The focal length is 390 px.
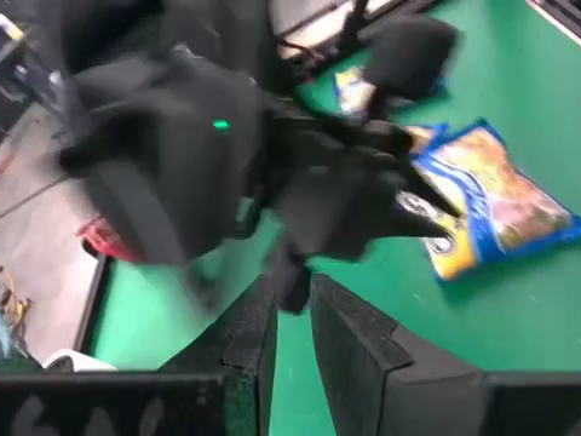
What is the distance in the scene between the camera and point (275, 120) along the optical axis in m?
0.19

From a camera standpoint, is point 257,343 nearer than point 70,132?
Yes

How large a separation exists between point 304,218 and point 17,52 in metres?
4.71

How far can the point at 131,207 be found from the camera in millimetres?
137

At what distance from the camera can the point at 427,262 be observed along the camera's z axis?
0.38 meters

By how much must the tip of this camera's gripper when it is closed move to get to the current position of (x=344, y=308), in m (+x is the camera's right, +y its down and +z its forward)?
(0.010, -0.001, -0.027)

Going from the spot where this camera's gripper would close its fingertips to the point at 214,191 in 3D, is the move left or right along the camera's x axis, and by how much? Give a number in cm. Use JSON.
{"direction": "left", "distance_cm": 2.8}

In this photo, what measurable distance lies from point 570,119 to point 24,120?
6758 millimetres

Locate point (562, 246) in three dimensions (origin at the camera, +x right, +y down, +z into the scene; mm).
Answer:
(217, 23, 332)

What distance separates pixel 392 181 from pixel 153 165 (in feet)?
0.31

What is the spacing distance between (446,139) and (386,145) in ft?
0.78

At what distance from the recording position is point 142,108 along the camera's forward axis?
0.13m

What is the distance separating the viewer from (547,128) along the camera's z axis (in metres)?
0.40

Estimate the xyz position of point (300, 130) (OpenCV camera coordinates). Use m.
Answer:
(0.005, -0.044, 0.198)

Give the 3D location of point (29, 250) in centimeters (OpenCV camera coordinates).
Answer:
(-223.1, 27.3, 315.0)

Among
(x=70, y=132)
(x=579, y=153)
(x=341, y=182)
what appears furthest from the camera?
(x=579, y=153)

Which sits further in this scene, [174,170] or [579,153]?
[579,153]

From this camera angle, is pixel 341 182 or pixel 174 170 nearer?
pixel 174 170

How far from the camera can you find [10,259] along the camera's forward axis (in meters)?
3.24

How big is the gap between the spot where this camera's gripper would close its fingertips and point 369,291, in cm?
30.0

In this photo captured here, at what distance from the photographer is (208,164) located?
13.3 cm

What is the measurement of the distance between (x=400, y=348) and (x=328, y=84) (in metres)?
0.62

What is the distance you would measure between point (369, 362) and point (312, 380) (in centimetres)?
33.1

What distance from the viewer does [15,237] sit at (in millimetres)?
3475

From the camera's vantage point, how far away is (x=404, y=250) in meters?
0.40

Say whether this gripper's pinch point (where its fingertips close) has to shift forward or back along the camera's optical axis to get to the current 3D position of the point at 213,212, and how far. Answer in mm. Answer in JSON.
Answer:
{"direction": "forward", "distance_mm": 29}

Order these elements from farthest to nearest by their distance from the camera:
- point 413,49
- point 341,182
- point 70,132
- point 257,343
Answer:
point 413,49, point 341,182, point 70,132, point 257,343
